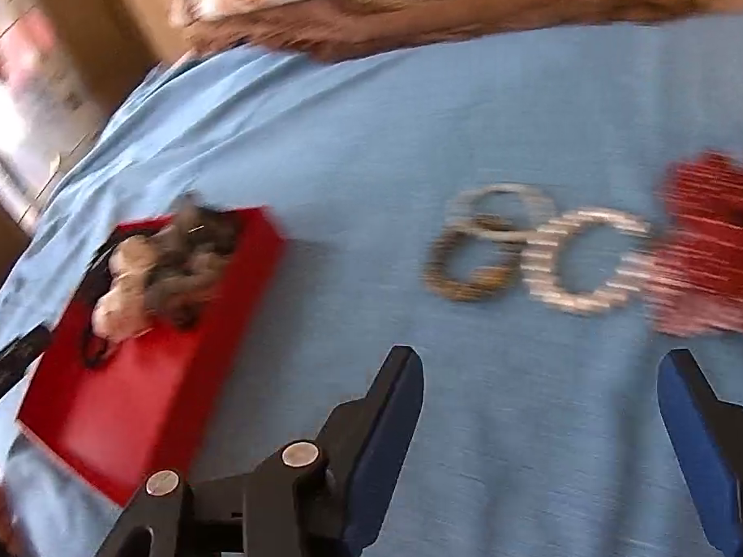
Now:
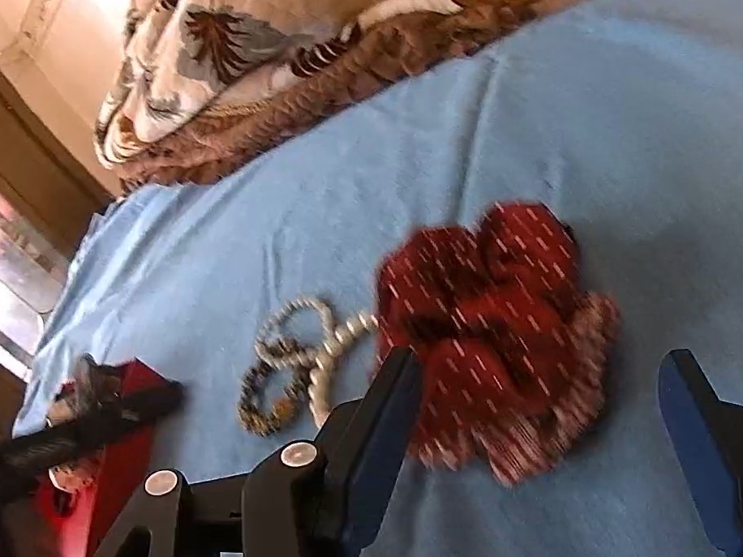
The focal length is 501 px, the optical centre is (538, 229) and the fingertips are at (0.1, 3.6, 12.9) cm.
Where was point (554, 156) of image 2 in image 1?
out of view
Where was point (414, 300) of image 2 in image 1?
[734, 196]
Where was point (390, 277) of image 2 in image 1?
[694, 177]
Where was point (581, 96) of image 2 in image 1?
out of view
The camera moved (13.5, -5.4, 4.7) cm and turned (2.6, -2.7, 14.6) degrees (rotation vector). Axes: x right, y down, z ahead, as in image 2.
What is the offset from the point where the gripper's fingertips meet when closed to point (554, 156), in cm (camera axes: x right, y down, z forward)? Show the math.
Same point in image 1: out of view, so can't triangulate
Depth by eye ≈ 26.4 cm
Right of the camera = (x − centre x) × depth ÷ focal length = (554 − 538) × 26.4 ÷ 501 = 0.8 cm
Down from the camera = (y − centre y) × depth ÷ focal length = (156 − 229) × 26.4 ÷ 501 = -3.8 cm
From the fingertips = (right, down, depth) − fingertips = (0.8, -3.8, 26.4) − (0.1, 3.6, 12.9) = (0.7, -7.4, 13.5) cm
Between the fingers? no
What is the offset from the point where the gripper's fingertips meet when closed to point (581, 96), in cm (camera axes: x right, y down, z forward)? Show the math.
Same point in image 1: out of view, so can't triangulate
Depth by eye ≈ 28.9 cm
Right of the camera ≈ 2.6 cm
Down from the camera ≈ -7.9 cm
From the fingertips = (right, down, depth) − fingertips = (2.6, -7.9, 28.9) − (0.1, 3.6, 12.9) = (2.5, -11.5, 16.0) cm
Between the fingers? no
